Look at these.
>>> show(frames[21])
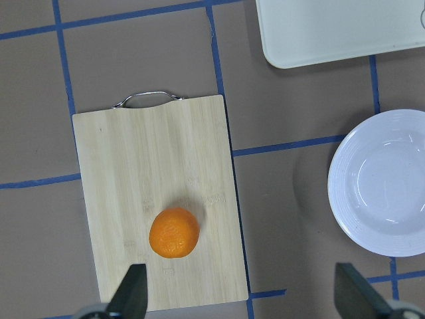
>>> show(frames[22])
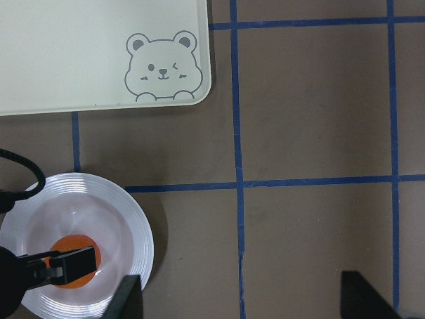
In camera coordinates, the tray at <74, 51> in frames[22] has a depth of 0.488 m.
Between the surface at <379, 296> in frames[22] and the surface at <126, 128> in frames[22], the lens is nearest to the surface at <379, 296> in frames[22].
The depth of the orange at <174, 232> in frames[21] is 0.421 m.
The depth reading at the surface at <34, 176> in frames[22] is 0.496 m.
